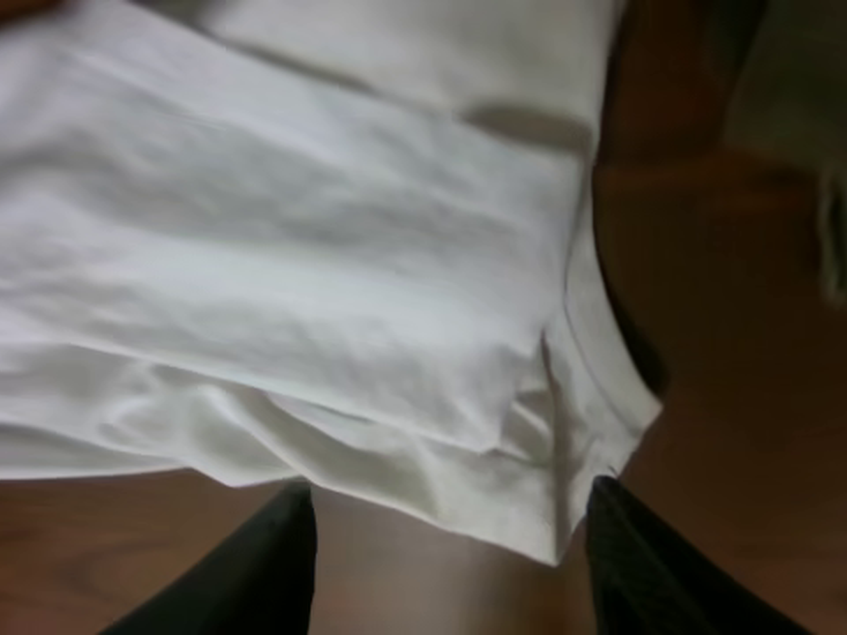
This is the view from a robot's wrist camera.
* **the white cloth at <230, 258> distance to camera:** 17.4 cm
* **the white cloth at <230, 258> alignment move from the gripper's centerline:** left 6.6 cm, up 1.4 cm
